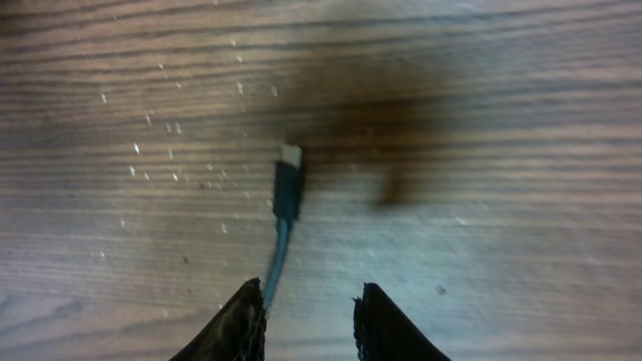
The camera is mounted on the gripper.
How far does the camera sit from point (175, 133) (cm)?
Point (175, 133) sits about 12.9 cm away.
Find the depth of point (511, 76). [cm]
Maybe 10.0 cm.
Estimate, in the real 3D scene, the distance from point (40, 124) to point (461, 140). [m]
Just about 0.173 m.
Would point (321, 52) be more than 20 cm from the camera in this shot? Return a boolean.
False
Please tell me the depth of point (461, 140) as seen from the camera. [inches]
It's roughly 4.3 in from the lens.
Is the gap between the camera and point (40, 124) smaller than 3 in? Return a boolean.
False
